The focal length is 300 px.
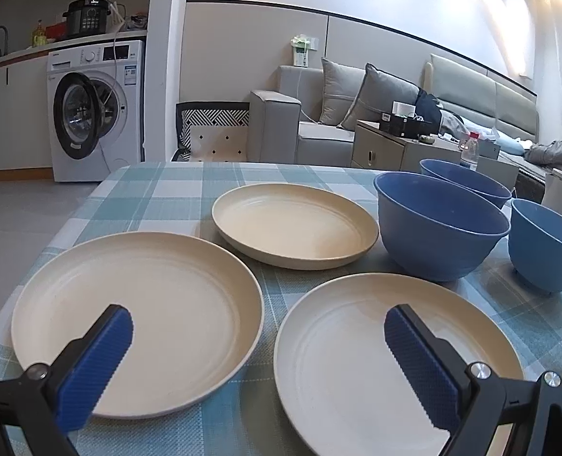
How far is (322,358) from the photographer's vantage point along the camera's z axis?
0.195 m

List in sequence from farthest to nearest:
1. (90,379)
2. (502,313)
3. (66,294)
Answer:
(502,313)
(66,294)
(90,379)

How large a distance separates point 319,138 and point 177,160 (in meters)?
0.966

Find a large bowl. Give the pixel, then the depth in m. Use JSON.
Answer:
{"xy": [441, 231], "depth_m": 0.236}

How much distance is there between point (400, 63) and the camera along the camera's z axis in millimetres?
2059

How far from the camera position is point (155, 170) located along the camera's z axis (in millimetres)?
528

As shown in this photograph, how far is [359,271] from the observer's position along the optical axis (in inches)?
12.30

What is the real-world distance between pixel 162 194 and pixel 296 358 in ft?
1.119

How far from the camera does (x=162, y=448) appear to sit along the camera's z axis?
12.7 centimetres

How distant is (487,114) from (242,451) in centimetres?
317.0

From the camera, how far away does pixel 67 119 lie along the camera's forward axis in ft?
4.243

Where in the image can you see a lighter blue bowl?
[549,251]

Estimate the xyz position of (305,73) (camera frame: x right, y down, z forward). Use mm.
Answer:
(184, -1055, 1870)

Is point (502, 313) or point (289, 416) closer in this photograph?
point (289, 416)

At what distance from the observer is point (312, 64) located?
197.2cm

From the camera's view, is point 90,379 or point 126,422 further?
point 126,422

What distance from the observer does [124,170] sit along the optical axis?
513 mm

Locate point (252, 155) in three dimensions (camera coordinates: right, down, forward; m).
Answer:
(-0.169, -0.443, 1.786)

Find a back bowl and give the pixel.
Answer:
[465, 182]

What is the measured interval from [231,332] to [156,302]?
71 millimetres
